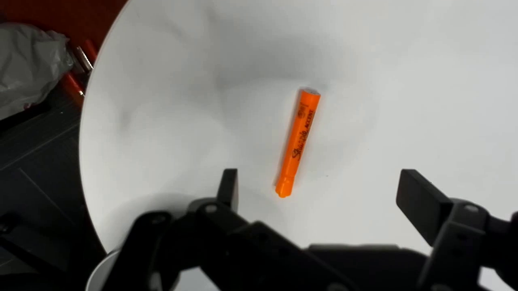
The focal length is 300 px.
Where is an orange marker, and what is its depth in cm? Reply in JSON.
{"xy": [310, 96], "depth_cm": 27.8}
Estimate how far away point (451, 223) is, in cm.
9.8
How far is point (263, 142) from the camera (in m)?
0.31
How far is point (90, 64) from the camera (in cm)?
96.2
